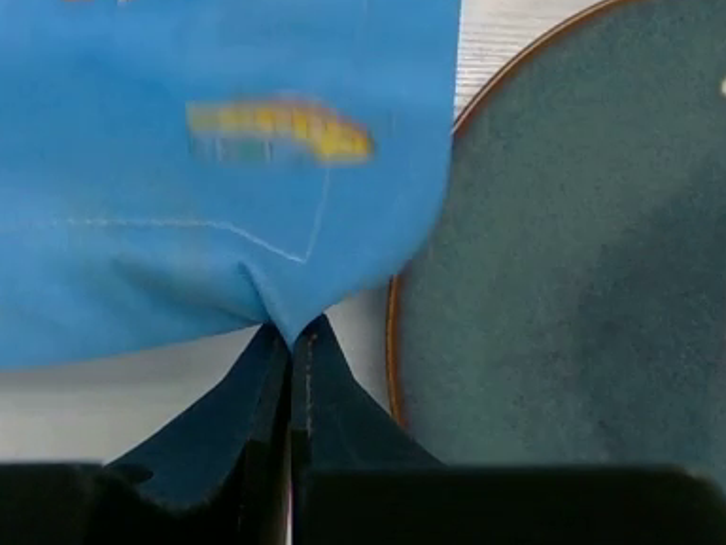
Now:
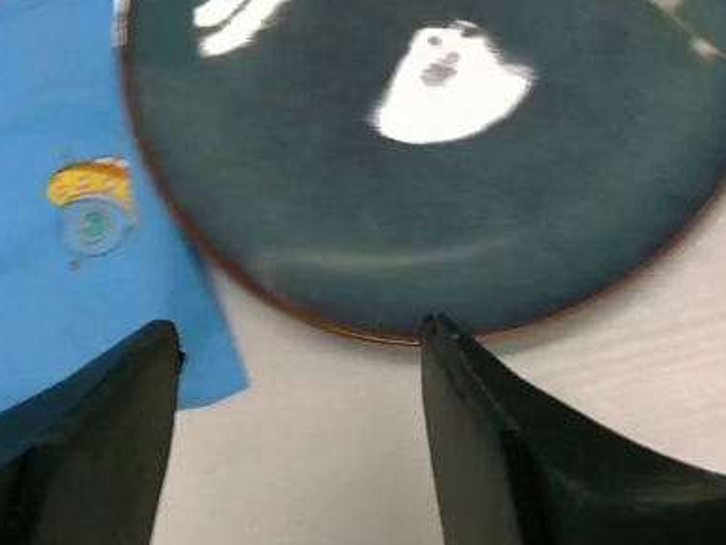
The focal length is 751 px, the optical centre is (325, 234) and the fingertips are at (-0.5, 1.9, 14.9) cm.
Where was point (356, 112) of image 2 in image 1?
[623, 405]
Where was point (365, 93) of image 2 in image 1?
[639, 387]
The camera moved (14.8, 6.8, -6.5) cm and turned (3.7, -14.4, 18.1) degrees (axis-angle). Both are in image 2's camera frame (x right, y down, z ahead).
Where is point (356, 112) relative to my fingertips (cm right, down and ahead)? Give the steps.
Match in image 1: (623, 405)
Lens distortion: small
With the camera's turn undone = (623, 405) rotated by (-3.7, 14.4, -18.1) degrees = (932, 335)
Shift in x = 932 - 356 = 576 px
Pixels from centre = 932 - 325 = 607 px
Depth = (focal length * move right - pixels from centre * move ahead) / shift = (751 * 14.8 - 607 * (-6.5)) / 576 = (11114.8 - (-3945.5)) / 576 = 15060.3 / 576 = 26.1 cm
Right of the camera = (x - centre x) * depth / focal length = (356 - 325) * 26.1 / 751 = 1.1 cm
Down from the camera = (y - centre y) * depth / focal length = (112 - 234) * 26.1 / 751 = -4.2 cm
From the fingertips = (right, down, depth) - fingertips = (1.1, -4.2, 26.1) - (-0.5, 1.9, 14.9) = (1.6, -6.1, 11.2) cm
Between the fingers? no
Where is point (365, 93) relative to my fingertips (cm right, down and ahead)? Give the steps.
Match in image 1: (639, 387)
Lens distortion: small
With the camera's turn undone = (639, 387) rotated by (-3.7, 14.4, -18.1) degrees = (945, 309)
Shift in x = 945 - 365 = 580 px
Pixels from centre = 945 - 325 = 620 px
Depth = (focal length * move right - pixels from centre * move ahead) / shift = (751 * 14.8 - 620 * (-6.5)) / 580 = (11114.8 - (-4030)) / 580 = 15144.8 / 580 = 26.1 cm
Right of the camera = (x - centre x) * depth / focal length = (365 - 325) * 26.1 / 751 = 1.4 cm
Down from the camera = (y - centre y) * depth / focal length = (93 - 234) * 26.1 / 751 = -4.9 cm
From the fingertips = (right, down, depth) - fingertips = (1.4, -4.9, 26.1) - (-0.5, 1.9, 14.9) = (1.9, -6.8, 11.2) cm
Between the fingers? no
